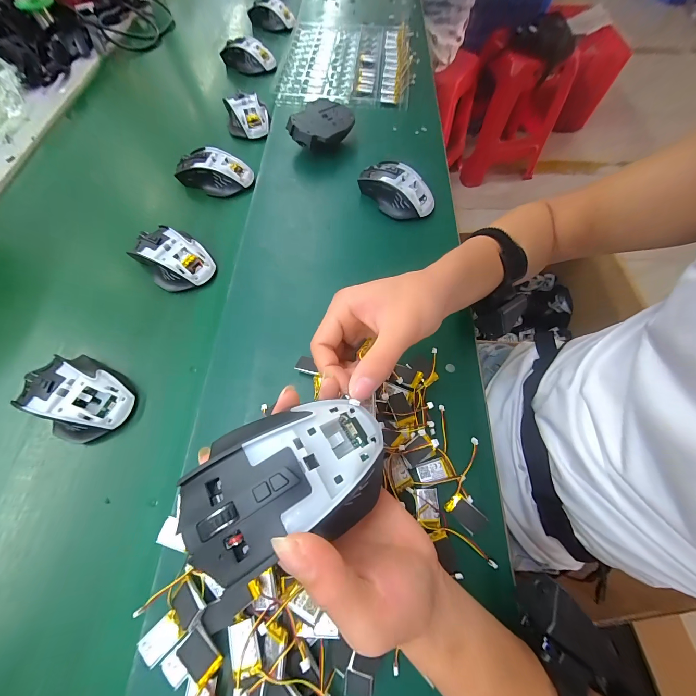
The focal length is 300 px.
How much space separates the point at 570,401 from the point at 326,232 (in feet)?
1.177

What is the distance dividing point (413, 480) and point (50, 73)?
101.2cm

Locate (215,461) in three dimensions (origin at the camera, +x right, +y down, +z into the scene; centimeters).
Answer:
(-6.8, 5.9, 15.3)

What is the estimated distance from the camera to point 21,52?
1.993 feet

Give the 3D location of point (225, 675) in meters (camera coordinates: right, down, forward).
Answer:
(-0.092, 0.245, 0.223)

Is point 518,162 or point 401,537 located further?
point 518,162

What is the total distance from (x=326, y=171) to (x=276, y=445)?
467mm

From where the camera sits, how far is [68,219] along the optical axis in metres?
0.805

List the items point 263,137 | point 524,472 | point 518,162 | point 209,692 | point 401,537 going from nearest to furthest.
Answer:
1. point 401,537
2. point 209,692
3. point 524,472
4. point 263,137
5. point 518,162

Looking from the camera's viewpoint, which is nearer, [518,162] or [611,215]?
[611,215]

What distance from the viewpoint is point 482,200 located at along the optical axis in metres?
1.584

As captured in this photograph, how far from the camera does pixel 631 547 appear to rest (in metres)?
0.264

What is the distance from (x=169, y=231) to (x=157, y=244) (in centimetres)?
2.2

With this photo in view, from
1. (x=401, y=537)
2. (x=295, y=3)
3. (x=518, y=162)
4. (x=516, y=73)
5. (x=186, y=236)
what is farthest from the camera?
(x=518, y=162)

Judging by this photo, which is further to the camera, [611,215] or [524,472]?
[524,472]

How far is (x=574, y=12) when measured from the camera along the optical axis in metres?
1.659

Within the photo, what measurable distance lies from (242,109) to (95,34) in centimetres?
48.8

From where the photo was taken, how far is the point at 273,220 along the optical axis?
0.420 meters

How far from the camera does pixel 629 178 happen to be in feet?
0.883

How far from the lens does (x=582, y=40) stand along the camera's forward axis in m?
1.690

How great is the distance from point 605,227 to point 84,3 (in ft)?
3.884

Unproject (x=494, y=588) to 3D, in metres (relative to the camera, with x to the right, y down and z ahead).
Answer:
(0.116, 0.191, 0.236)

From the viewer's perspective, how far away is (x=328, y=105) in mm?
478
